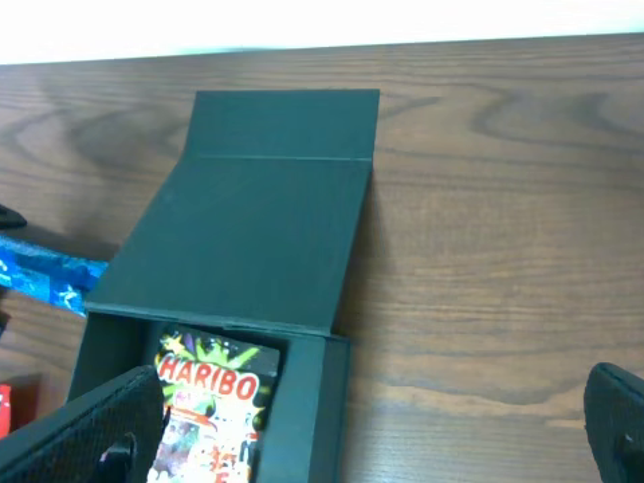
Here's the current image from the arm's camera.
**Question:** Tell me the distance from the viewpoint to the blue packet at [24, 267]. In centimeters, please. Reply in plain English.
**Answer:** I'd say 39.1 cm.

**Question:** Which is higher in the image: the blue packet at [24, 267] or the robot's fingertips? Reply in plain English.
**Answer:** The blue packet at [24, 267] is higher in the image.

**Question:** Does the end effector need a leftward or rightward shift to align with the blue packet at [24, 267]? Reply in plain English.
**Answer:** Left, as far as I can tell.

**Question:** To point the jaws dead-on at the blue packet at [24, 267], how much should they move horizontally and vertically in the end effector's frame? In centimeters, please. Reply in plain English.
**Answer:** You'd move 31.3 cm left and 11.4 cm down.

